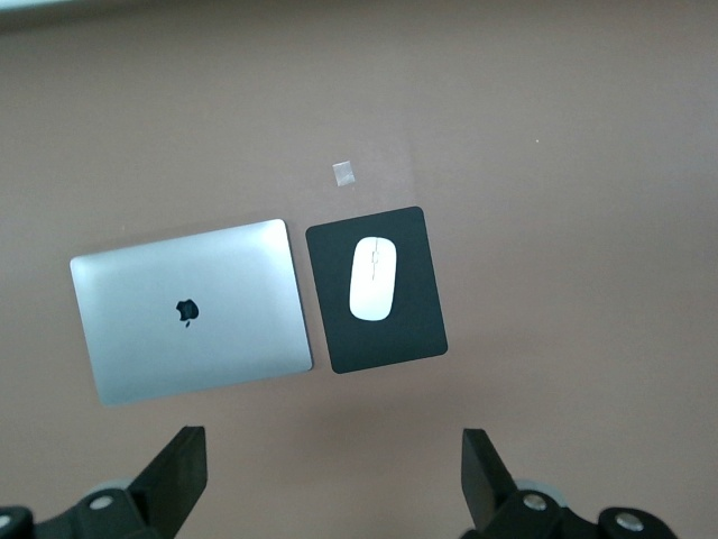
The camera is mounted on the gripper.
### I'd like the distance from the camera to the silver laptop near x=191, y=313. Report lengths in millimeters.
About 595 millimeters.

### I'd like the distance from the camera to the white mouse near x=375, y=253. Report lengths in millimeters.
About 586 millimeters.

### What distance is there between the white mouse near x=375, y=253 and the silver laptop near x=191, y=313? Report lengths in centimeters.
About 26.5 centimeters.

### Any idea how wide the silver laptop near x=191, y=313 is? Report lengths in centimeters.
About 21.2 centimeters.

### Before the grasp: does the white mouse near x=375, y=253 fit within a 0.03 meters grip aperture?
No.

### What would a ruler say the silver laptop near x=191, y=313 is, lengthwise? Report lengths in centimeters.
About 30.4 centimeters.

